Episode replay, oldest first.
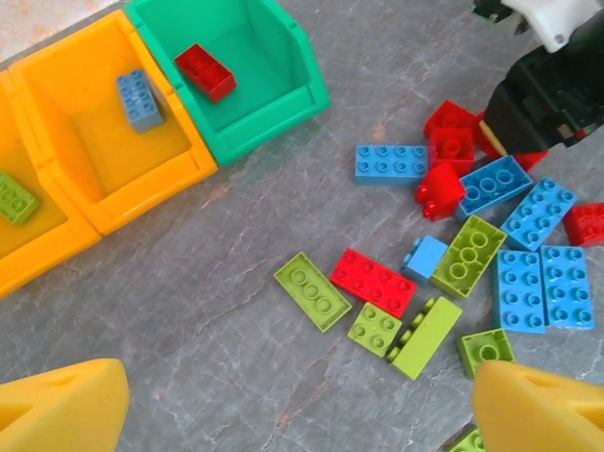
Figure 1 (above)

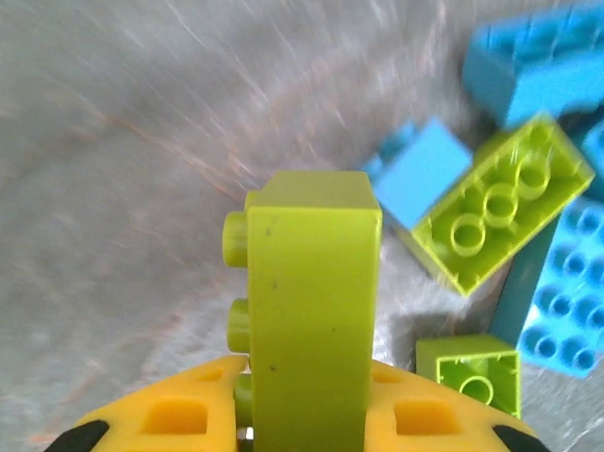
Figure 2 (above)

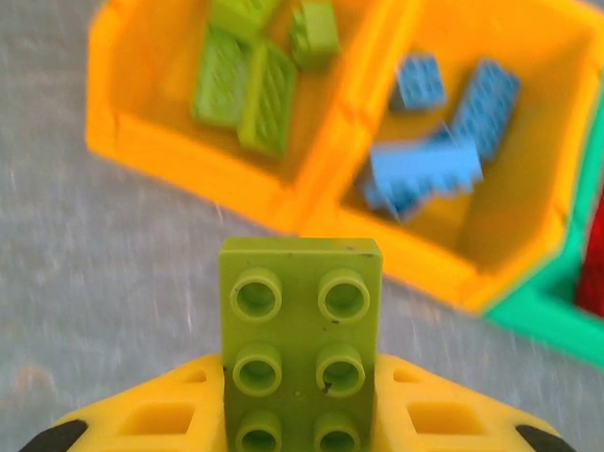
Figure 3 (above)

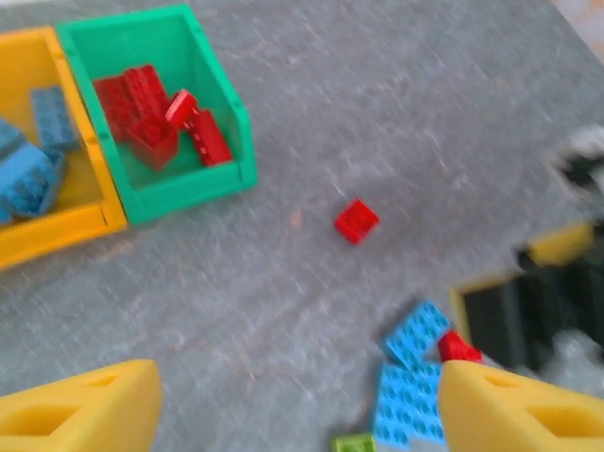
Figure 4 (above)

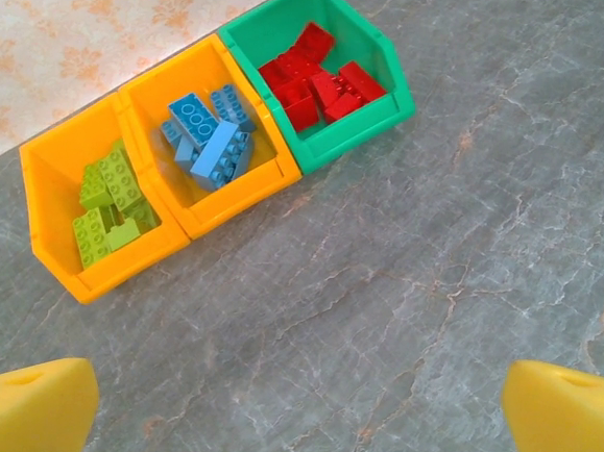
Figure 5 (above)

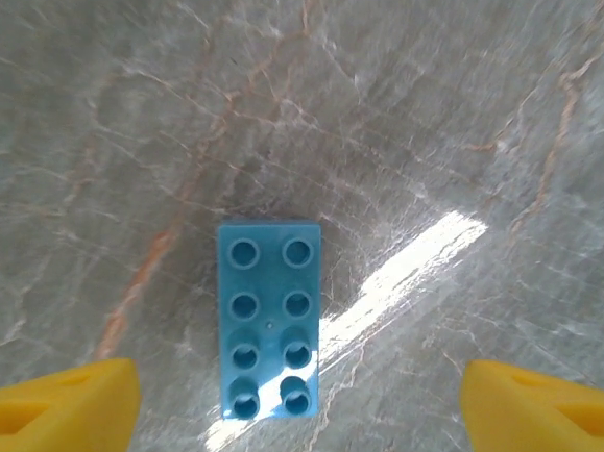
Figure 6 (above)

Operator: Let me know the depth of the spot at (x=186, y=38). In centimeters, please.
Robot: 13.2 centimetres
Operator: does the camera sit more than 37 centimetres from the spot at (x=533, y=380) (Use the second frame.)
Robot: No
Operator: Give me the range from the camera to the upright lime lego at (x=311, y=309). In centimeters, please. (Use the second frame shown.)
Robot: 5.6 centimetres
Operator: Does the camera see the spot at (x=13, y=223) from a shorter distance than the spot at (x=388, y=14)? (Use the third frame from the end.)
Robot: Yes
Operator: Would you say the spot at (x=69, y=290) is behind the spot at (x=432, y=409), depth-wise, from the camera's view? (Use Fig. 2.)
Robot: Yes
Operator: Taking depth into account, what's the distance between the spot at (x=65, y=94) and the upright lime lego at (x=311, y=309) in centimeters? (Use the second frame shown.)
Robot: 14.3 centimetres
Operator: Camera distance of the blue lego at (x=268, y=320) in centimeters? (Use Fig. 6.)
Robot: 12.7 centimetres
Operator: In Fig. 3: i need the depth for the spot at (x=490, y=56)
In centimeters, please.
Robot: 27.8 centimetres
